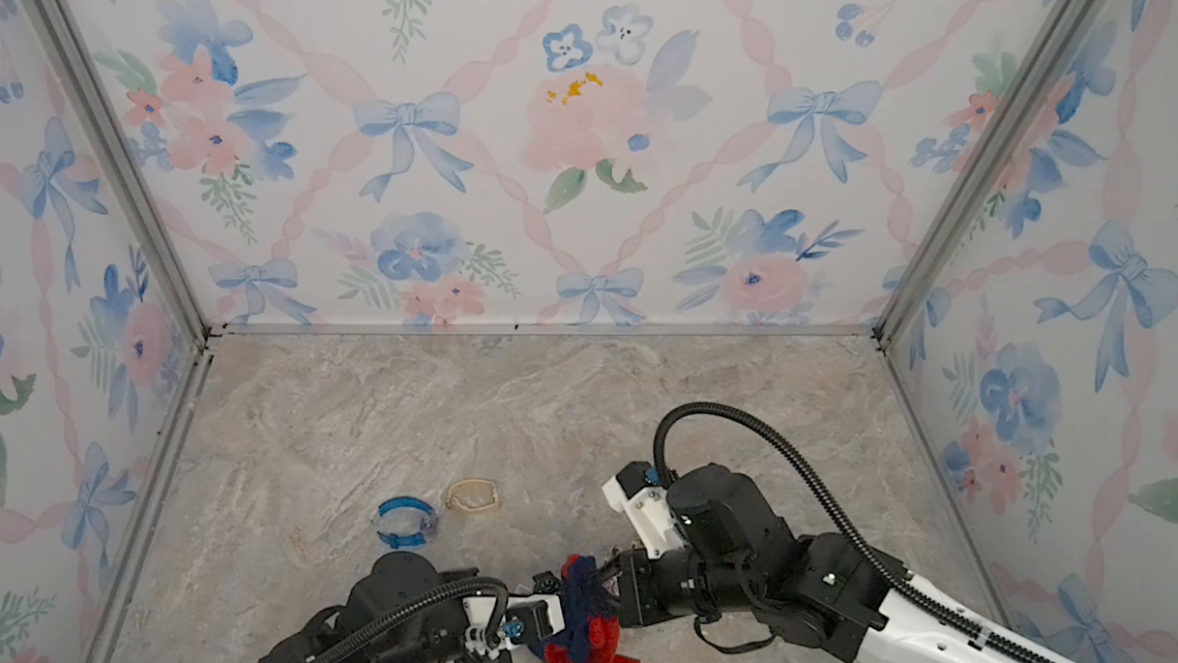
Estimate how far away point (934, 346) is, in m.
1.172
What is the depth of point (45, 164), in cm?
87.0
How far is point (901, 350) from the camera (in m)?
1.251
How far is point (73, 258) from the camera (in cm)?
92.4
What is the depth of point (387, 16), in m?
0.888
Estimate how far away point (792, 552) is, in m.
0.578
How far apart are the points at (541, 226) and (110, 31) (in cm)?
61.7
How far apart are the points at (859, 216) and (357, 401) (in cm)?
82.8
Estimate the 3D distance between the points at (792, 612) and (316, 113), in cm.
84.1
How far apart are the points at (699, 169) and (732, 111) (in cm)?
9.1
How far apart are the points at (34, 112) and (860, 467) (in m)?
1.200
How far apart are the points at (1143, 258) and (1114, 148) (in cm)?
14.0
